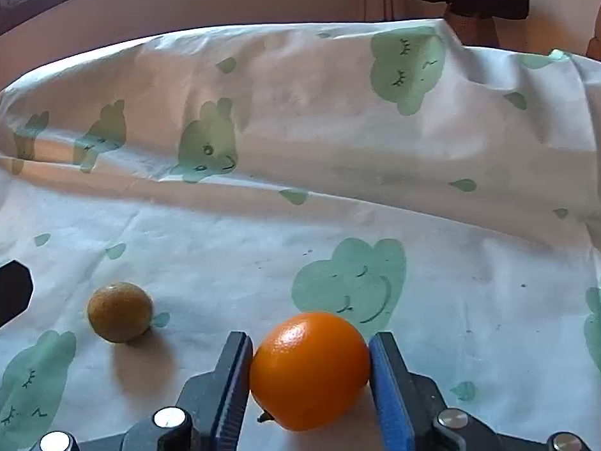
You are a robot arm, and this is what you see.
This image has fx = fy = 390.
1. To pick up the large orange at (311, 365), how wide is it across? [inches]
1.4
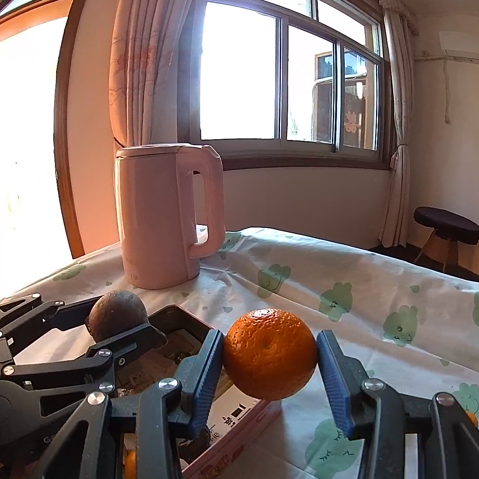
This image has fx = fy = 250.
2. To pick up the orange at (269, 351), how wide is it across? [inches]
1.7
